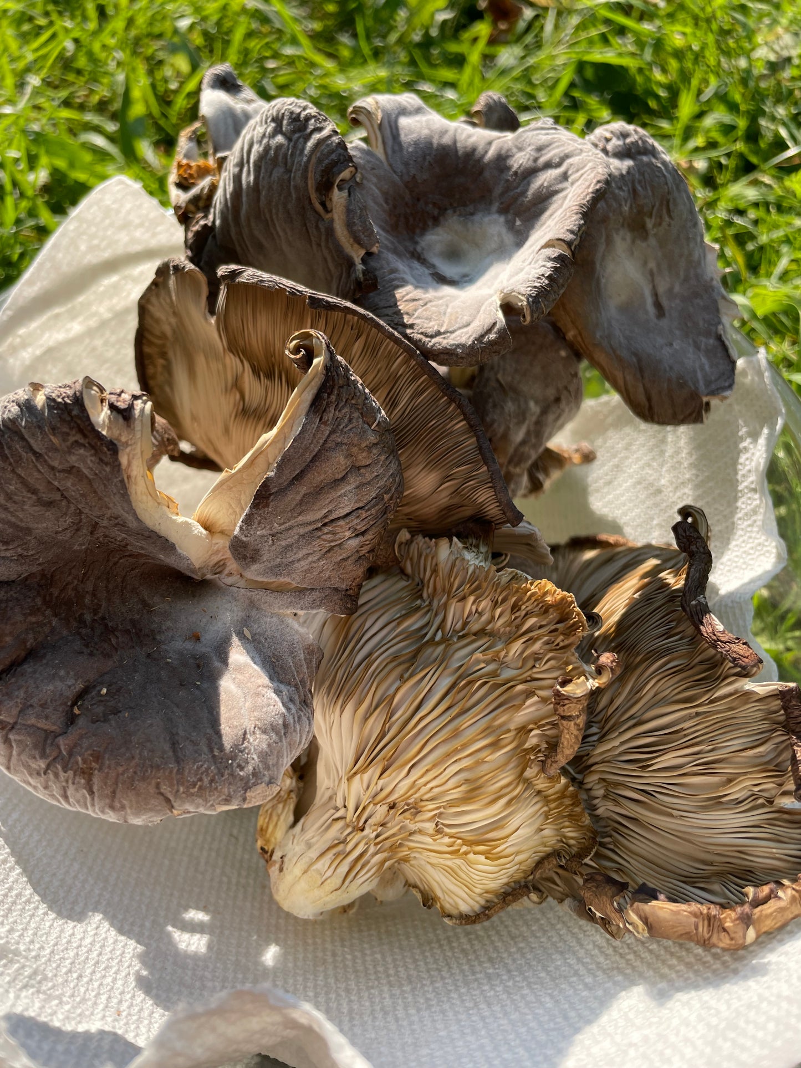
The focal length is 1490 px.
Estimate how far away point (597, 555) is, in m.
0.37
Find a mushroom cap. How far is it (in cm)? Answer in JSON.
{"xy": [261, 382], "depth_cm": 32.3}
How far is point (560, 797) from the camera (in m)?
0.33
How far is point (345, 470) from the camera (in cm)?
29.3
